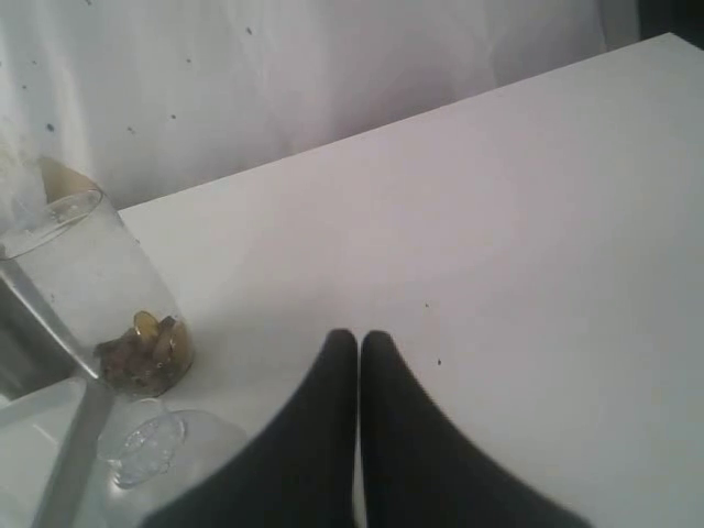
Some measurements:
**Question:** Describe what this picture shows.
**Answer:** A dark gripper points over a mostly bare white surface, with a clear jar of brownish pieces and a clear rounded lid-like object at the left.

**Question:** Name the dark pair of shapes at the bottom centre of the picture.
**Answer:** The gripper's fingers

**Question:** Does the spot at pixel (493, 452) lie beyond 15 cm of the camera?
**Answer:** yep

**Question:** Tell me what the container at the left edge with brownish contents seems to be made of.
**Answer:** It seems to be made of clear glass or plastic.

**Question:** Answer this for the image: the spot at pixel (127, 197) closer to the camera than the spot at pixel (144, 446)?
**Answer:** nope

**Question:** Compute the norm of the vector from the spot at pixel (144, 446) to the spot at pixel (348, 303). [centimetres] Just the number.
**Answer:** 17.9

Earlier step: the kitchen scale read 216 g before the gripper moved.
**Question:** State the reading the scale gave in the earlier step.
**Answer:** 216 g

